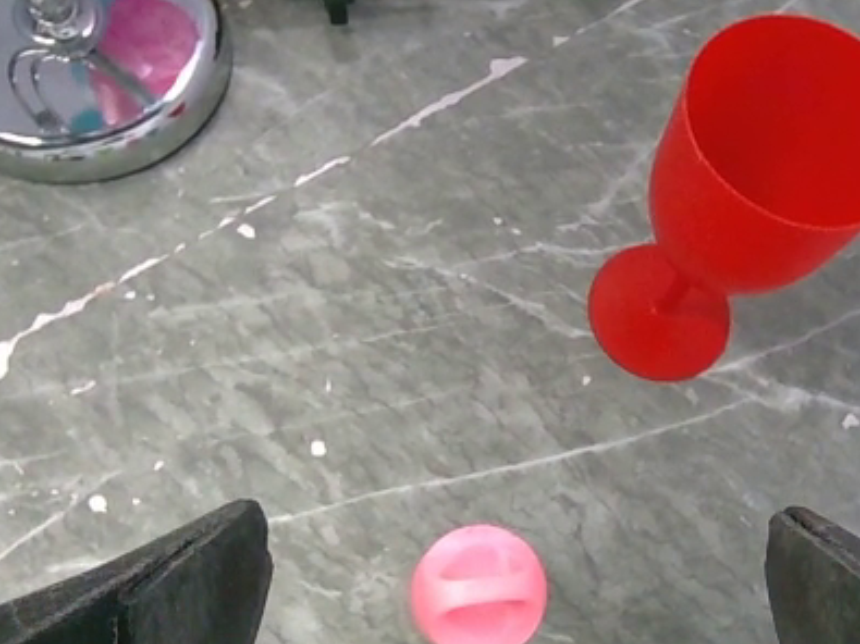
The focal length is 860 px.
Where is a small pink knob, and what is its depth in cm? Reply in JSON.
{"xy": [477, 581], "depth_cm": 25.6}
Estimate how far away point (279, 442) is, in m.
0.385
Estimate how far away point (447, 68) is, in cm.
45.0
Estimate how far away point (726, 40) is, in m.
0.288
